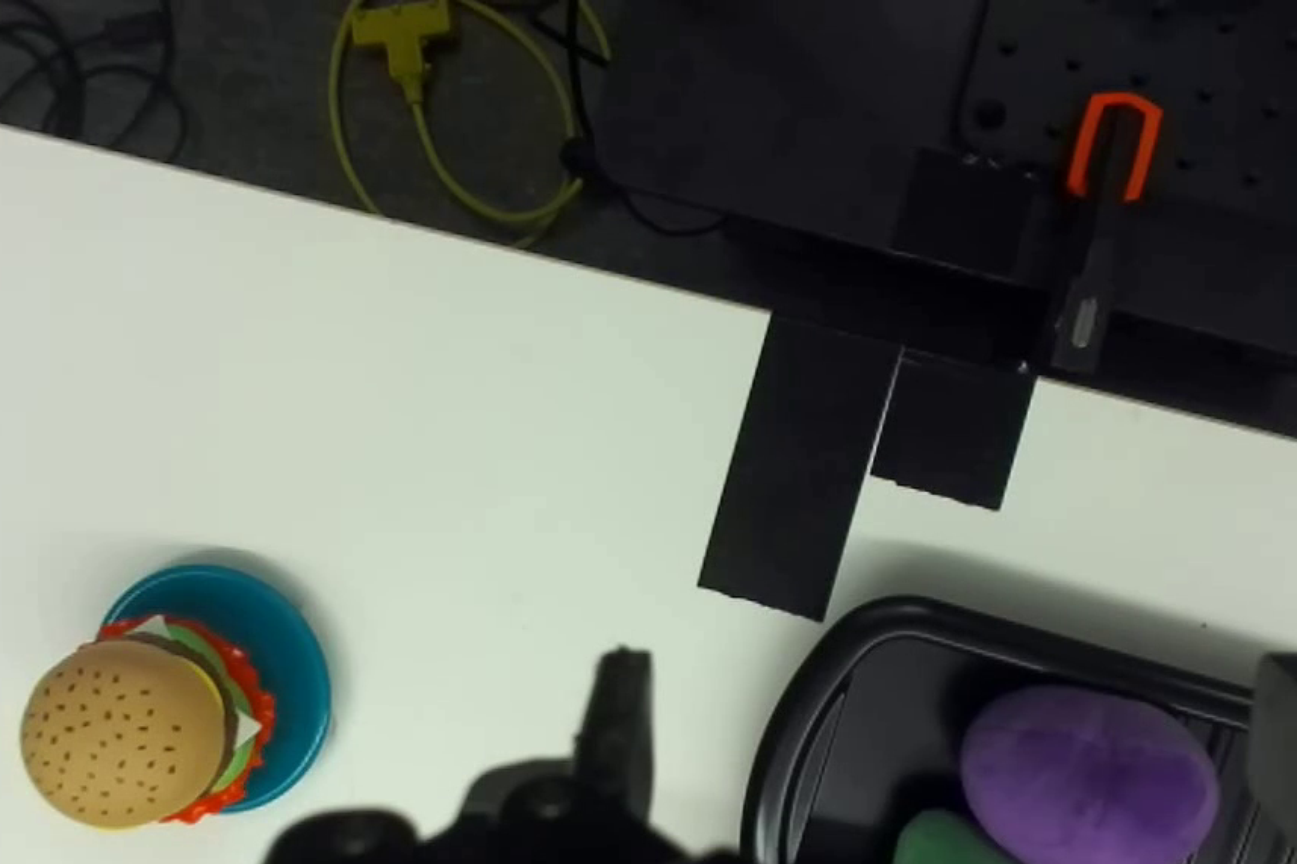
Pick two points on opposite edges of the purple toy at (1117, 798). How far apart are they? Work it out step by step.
Physical size: about 8.1 cm
Edges: (962, 762), (1211, 821)
Apparent size = sqrt((1211 - 962)^2 + (821 - 762)^2) = 256 px
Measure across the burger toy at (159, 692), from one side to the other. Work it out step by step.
Physical size: about 9.1 cm
Edges: (98, 631), (268, 801)
Apparent size = sqrt((268 - 98)^2 + (801 - 631)^2) = 240 px
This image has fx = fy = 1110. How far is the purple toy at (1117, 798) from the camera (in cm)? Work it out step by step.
Depth = focal length * physical size / apparent size = 1110 * 8.1 / 256 = 35.1 cm
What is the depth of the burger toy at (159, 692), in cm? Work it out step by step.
Depth = focal length * physical size / apparent size = 1110 * 9.1 / 240 = 42.1 cm
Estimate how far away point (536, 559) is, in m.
0.436
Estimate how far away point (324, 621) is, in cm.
44.6
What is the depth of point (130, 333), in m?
0.440
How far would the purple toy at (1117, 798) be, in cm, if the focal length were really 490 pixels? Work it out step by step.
Depth = focal length * physical size / apparent size = 490 * 8.1 / 256 = 15.5 cm
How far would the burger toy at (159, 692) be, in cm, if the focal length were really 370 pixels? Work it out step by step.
Depth = focal length * physical size / apparent size = 370 * 9.1 / 240 = 14.0 cm
